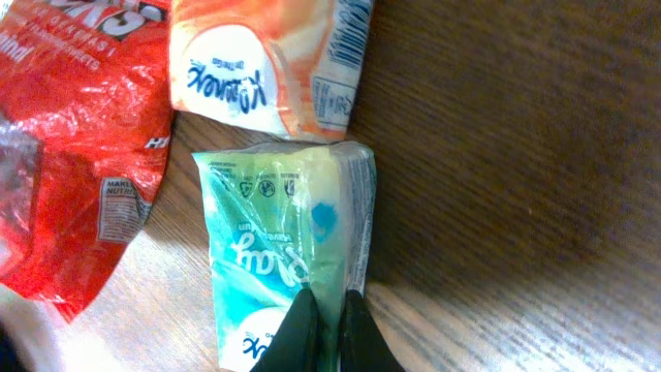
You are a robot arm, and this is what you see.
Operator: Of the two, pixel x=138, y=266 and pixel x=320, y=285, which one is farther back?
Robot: Pixel x=138, y=266
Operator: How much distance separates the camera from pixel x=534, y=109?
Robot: 77 millimetres
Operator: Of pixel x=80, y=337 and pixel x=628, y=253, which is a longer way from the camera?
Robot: Pixel x=80, y=337
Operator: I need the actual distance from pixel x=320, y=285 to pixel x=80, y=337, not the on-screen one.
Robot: 253 millimetres
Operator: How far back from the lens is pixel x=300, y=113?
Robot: 91 millimetres
